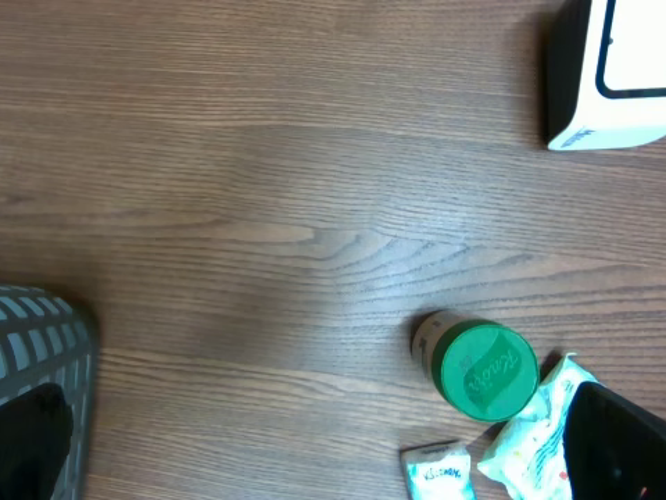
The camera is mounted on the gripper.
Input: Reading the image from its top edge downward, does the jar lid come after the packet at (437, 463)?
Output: no
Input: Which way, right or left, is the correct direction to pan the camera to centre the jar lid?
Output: right
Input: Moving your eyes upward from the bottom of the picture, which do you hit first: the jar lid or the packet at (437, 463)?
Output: the packet
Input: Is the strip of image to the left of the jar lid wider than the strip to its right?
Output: yes
